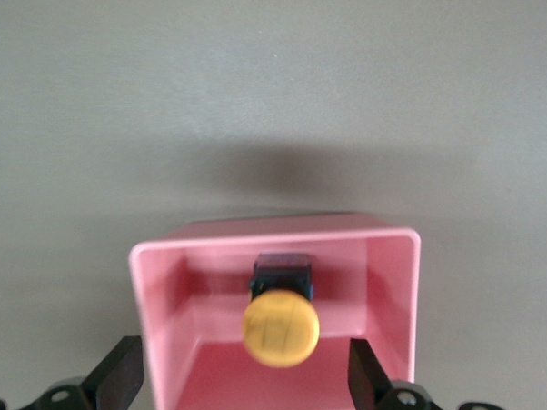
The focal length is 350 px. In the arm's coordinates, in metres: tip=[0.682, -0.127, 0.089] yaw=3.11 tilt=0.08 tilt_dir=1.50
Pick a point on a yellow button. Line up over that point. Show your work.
Yellow button: pixel (281, 329)
Going straight down, the gripper lands at: (250, 335)
Gap right in the image ≈ 0.015 m
Gap up in the image ≈ 0.003 m
Image right, in the arm's axes = (cos(yaw), sin(yaw)) = (cos(3.11), sin(3.11)) = (-1.000, 0.032)
Image up, in the arm's axes = (-sin(yaw), cos(yaw)) = (-0.032, -1.000)
Move = gap right × image right + gap up × image up = 0.015 × (-1.000, 0.032) + 0.003 × (-0.032, -1.000) = (-0.015, -0.003) m
Goal = tip + move = (0.682, -0.127) + (-0.015, -0.003) = (0.667, -0.130) m
Distance to move = √((-0.015)² + (-0.003)²) = 0.015 m
Lined up before the move (within 0.02 m)? 0.015 < 0.02, so yes
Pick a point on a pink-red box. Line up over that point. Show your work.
Pink-red box: pixel (192, 275)
Going straight down, the gripper lands at: (250, 335)
Gap right in the image ≈ -0.046 m
Gap up in the image ≈ 0.003 m
Image right, in the arm's axes = (cos(yaw), sin(yaw)) = (cos(3.11), sin(3.11)) = (-1.000, 0.032)
Image up, in the arm's axes = (-sin(yaw), cos(yaw)) = (-0.032, -1.000)
Move = gap right × image right + gap up × image up = -0.046 × (-1.000, 0.032) + 0.003 × (-0.032, -1.000) = (0.046, -0.004) m
Goal = tip + move = (0.682, -0.127) + (0.046, -0.004) = (0.728, -0.131) m
Distance to move = √(0.046² + (-0.004)²) = 0.046 m
Lined up before the move (within 0.02 m)? 0.046 ≥ 0.02, so no
